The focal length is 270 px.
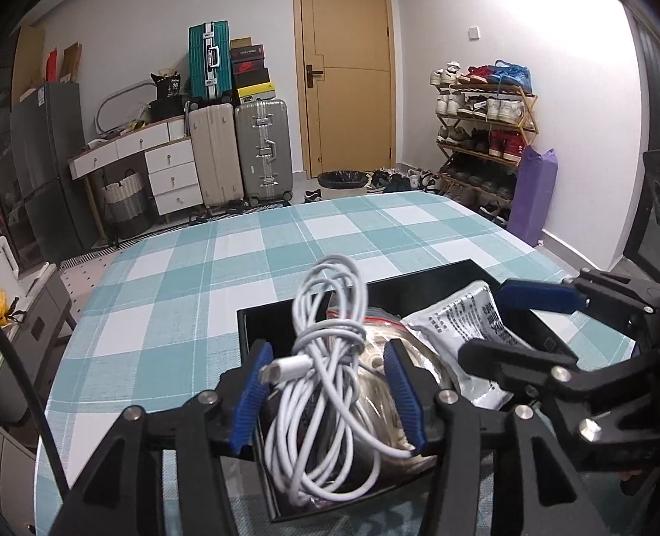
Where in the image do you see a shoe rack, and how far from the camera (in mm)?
(482, 130), 1161 mm

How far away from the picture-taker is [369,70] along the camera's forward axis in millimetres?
1678

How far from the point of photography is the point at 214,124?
127.6 centimetres

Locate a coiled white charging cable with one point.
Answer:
(326,378)

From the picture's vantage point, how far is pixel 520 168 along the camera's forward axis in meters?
0.94

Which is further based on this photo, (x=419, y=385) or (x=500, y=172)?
(x=500, y=172)

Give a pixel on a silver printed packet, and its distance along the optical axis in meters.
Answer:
[474, 317], 0.141 meters

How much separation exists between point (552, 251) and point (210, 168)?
1993 millimetres

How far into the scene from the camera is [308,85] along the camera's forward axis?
1.65 metres

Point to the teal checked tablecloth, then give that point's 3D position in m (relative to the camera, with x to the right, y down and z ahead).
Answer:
(242,256), at (-0.110, -0.015, 0.325)

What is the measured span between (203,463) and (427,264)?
11.69 inches

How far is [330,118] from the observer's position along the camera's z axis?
6.072ft

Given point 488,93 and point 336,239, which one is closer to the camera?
point 336,239

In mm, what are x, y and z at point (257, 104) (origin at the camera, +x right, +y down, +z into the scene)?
(-412, -940, 1287)

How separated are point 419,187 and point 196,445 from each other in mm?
1910

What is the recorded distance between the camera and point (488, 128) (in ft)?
3.81

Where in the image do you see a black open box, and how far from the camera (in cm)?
[417, 282], 16.7 cm

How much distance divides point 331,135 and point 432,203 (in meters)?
1.74

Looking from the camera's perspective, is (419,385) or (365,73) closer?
(419,385)

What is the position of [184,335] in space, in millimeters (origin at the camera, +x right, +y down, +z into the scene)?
(-133, 61, 213)

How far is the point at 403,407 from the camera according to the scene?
0.08 m

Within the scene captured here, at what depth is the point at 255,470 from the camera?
12.0cm
